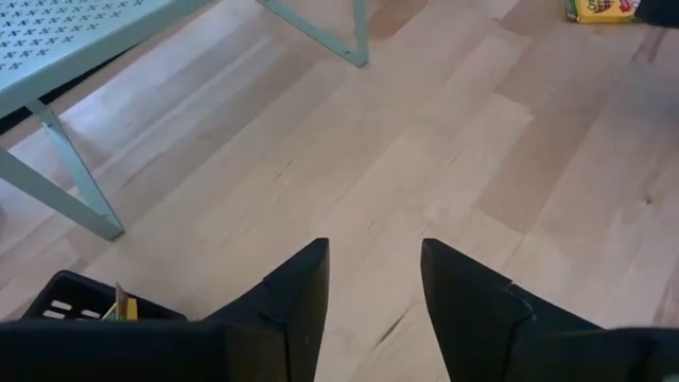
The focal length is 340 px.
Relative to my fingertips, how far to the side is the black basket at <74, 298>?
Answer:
left 203 mm
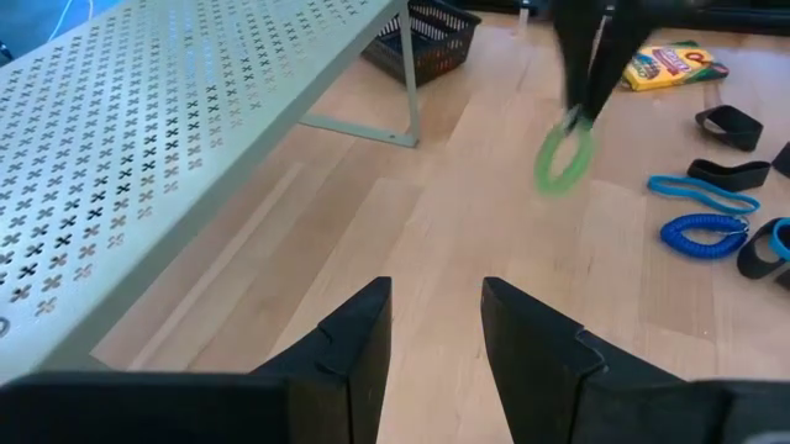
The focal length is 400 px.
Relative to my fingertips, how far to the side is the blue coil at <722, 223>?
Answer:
right 242 mm
